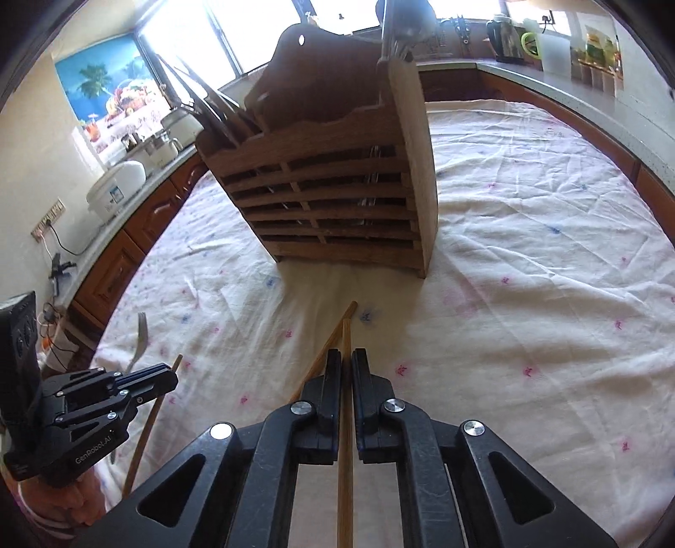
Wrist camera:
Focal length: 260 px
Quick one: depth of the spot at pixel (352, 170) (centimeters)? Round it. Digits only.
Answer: 13
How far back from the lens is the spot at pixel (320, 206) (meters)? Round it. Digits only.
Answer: 0.16
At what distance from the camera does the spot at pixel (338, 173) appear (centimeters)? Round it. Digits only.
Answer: 13
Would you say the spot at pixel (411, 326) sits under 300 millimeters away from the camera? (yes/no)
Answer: Yes
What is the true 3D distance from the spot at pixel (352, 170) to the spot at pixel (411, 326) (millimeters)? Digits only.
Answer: 98
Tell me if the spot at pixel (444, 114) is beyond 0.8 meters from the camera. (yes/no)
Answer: No
